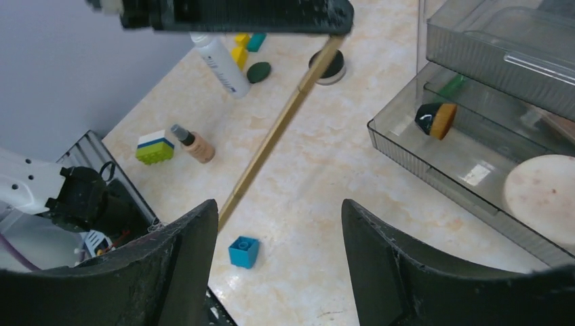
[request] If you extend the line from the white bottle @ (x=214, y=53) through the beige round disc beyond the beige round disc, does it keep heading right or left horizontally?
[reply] right
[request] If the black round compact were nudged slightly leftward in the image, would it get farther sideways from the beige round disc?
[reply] yes
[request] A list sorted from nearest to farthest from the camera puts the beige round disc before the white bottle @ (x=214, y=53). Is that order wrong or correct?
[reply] correct
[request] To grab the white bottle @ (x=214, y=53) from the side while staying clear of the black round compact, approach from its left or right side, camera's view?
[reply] left
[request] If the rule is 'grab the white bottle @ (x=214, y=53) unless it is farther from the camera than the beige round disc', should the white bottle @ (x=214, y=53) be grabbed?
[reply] no
